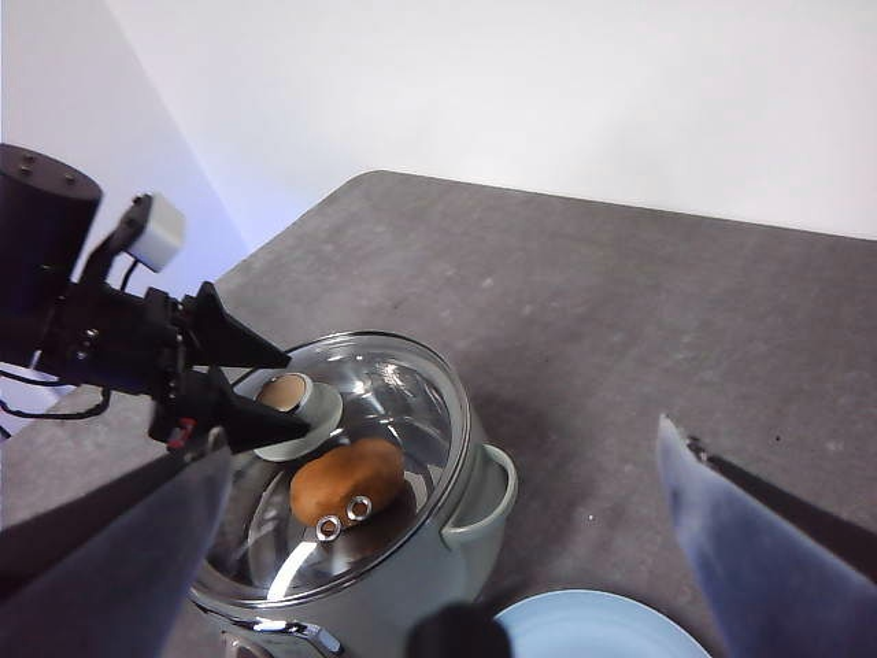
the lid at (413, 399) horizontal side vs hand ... left
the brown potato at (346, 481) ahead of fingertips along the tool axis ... 28cm
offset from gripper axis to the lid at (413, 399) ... left: 3cm, then down: 18cm
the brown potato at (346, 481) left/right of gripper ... left
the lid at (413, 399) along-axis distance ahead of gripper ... 36cm
